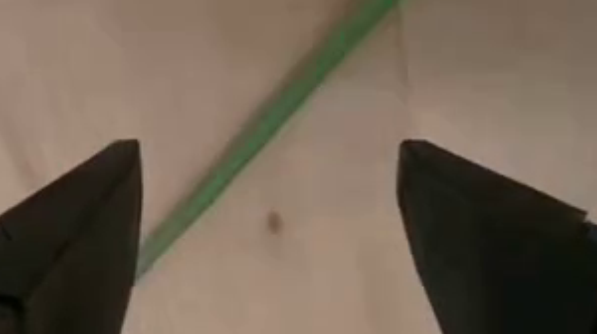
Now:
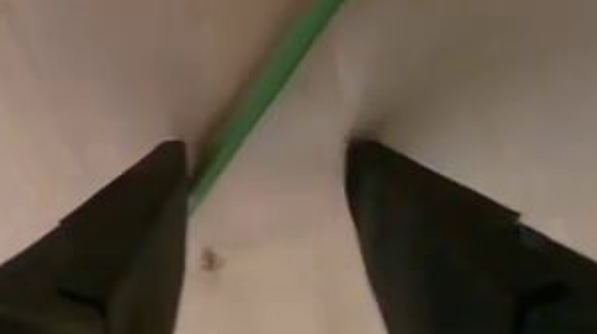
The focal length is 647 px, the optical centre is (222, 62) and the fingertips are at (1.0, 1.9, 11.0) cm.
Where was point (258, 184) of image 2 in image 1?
[316, 154]
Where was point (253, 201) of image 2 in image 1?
[310, 171]
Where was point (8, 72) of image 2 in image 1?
[128, 38]
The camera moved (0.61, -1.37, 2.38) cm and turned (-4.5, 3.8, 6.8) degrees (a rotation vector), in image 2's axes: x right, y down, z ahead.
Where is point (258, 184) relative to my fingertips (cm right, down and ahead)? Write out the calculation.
In image 1: (316, 154)
Lens distortion: small
Without the rotation = (316, 154) rotated by (4.5, -3.8, -6.8) degrees = (279, 93)
Shift in y = 93 - 184 = -91 px
Pixels from centre = 93 - 62 = 31 px
Depth = (focal length · move down - pixels from centre · move ahead) / shift = (647 · (-1.37) - 31 · 2.38) / (-91) = (-886.39 - 73.78) / (-91) = -960.17 / (-91) = 10.6 cm
Right of the camera = (x - centre x) · depth / focal length = (258 - 222) · 10.6 / 647 = 0.6 cm
Down from the camera = (y - centre y) · depth / focal length = (184 - 62) · 10.6 / 647 = 2.0 cm
Offset = (right, down, depth) - fingertips = (0.6, 2.0, 10.6) - (1.0, 1.9, 11.0) = (-0.4, 0.1, -0.4) cm
Between the fingers? yes
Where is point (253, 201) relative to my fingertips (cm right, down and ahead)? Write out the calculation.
In image 1: (310, 171)
Lens distortion: small
Without the rotation = (310, 171) rotated by (4.5, -3.8, -6.8) degrees = (275, 110)
Shift in y = 110 - 201 = -91 px
Pixels from centre = 110 - 62 = 48 px
Depth = (focal length · move down - pixels from centre · move ahead) / shift = (647 · (-1.37) - 48 · 2.38) / (-91) = (-886.39 - 114.24) / (-91) = -1000.63 / (-91) = 11.0 cm
Right of the camera = (x - centre x) · depth / focal length = (253 - 222) · 11.0 / 647 = 0.5 cm
Down from the camera = (y - centre y) · depth / focal length = (201 - 62) · 11.0 / 647 = 2.4 cm
Offset = (right, down, depth) - fingertips = (0.5, 2.4, 11.0) - (1.0, 1.9, 11.0) = (-0.5, 0.5, 0.0) cm
Between the fingers? yes
